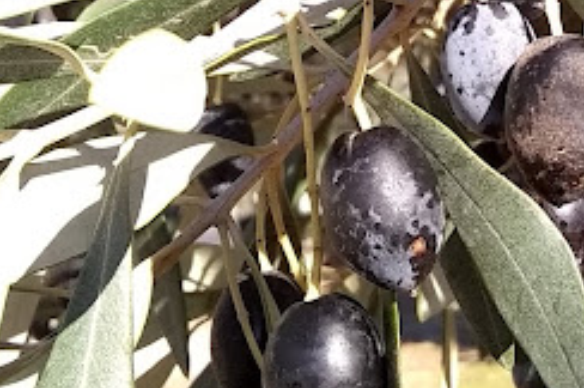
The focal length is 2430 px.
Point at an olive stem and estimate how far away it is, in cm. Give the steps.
Position in the image: (307, 154)
Edges: (295, 22), (317, 283)
Span in pixels = sqrt((317 - 295)^2 + (283 - 22)^2) = 262 px
Actual span: about 3.2 cm
Distance from the camera = focal length * actual span / span in pixels = 2430 * 3.2 / 262 = 29.7 cm
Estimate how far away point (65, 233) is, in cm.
29.4
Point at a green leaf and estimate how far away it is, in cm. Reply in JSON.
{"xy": [511, 276], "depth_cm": 28.6}
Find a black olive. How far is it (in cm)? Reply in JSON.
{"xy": [326, 382], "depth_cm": 28.6}
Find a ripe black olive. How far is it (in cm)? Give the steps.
Position in the image: (381, 207)
Edges: (362, 132), (408, 293)
Span in pixels = sqrt((408 - 362)^2 + (293 - 132)^2) = 167 px
Actual span: about 1.9 cm
Distance from the camera = focal length * actual span / span in pixels = 2430 * 1.9 / 167 = 27.6 cm
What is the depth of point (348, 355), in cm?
28.7
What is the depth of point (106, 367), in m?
0.279
